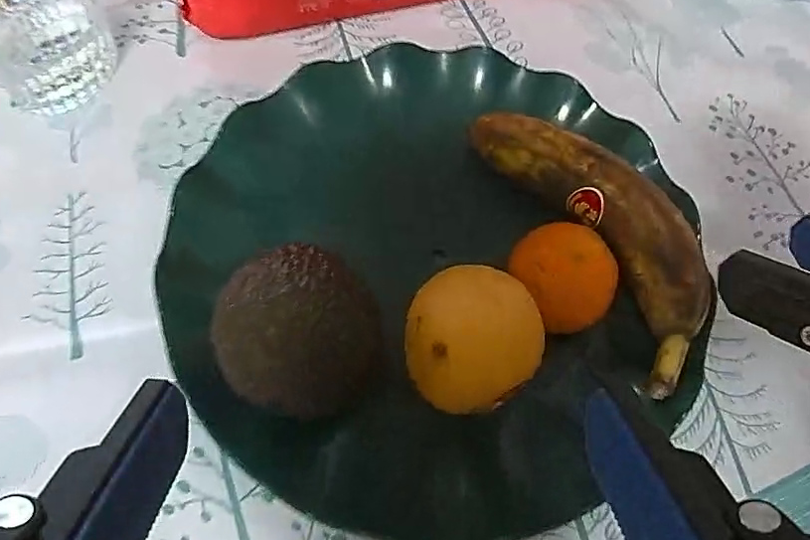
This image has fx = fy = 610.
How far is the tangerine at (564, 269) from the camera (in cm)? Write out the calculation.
True size: about 4.6 cm
Edge pixels: (537, 227), (598, 322)
Size in pixels = sqrt((598 - 537)^2 + (322 - 227)^2) = 113 px
Depth = focal length * true size / size in pixels = 610 * 4.6 / 113 = 24.8 cm
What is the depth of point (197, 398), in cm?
21.4
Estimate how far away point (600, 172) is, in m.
0.252
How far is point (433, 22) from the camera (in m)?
0.367
